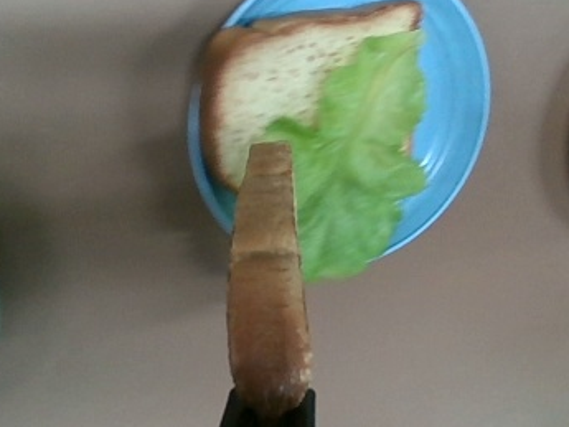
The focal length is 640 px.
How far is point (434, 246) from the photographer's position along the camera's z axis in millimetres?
482

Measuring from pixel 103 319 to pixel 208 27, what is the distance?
19.3cm

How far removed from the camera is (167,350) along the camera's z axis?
437 mm

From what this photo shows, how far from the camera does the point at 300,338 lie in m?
0.140

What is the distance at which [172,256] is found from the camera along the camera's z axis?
410 millimetres

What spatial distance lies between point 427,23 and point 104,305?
0.271 metres

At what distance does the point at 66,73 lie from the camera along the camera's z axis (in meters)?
0.346

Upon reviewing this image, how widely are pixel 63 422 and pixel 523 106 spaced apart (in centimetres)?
38.8

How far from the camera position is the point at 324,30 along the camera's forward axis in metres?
0.348

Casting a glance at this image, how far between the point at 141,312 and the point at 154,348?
0.030 metres

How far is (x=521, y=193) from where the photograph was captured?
0.493 metres

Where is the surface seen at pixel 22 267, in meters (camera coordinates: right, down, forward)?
(-0.152, 0.031, 0.380)

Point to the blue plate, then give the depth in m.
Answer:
(459, 61), 0.412 m

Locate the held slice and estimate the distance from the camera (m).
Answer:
(269, 290), 0.148 m

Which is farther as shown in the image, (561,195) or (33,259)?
(561,195)

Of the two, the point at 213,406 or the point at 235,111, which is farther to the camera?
the point at 213,406

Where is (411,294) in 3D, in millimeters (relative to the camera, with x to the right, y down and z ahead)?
(98, 62, 493)

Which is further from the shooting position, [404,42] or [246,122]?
[404,42]

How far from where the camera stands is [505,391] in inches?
22.74
